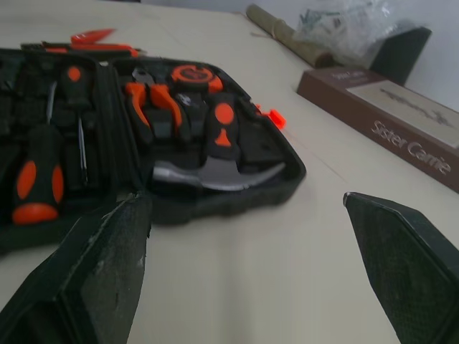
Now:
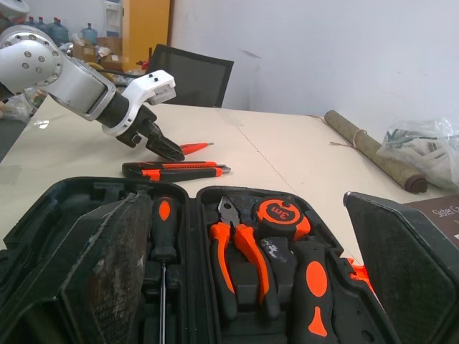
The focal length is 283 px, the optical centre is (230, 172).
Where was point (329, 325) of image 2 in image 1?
[234, 141]
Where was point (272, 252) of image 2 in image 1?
[186, 102]
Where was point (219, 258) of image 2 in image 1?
[134, 106]
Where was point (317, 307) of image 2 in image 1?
[223, 129]
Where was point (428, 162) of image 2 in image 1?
[334, 39]
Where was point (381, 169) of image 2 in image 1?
[296, 54]
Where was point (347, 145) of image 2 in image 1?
[267, 36]
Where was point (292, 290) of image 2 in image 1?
[204, 123]
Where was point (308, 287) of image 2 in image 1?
[216, 118]
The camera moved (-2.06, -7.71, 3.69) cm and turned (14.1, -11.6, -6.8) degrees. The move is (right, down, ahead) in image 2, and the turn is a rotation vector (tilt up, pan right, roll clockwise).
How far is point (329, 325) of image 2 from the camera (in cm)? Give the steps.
Same point in image 1: (234, 141)
Lens distortion: small
With the camera's turn undone = (234, 141) rotated by (-14.1, 11.6, 6.8) degrees = (292, 215)
Disparity in y = 215 - 325 = -110 px
Pixels from centre = 215 - 172 = 43 px
Depth = (focal length * move down - pixels from centre * move ahead) / disparity = (283 * (-7.71) - 43 * 3.69) / (-110) = (-2181.93 - 158.67) / (-110) = -2340.6 / (-110) = 21.3 cm
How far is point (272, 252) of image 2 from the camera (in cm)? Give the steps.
Same point in image 1: (186, 102)
Lens distortion: small
With the camera's turn undone = (186, 102) rotated by (-14.1, 11.6, 6.8) degrees = (248, 172)
Disparity in y = 172 - 252 = -80 px
Pixels from centre = 172 - 172 = 0 px
Depth = (focal length * move down - pixels from centre * move ahead) / disparity = (283 * (-7.71) - 0 * 3.69) / (-80) = (-2181.93 - 0) / (-80) = -2181.93 / (-80) = 27.3 cm
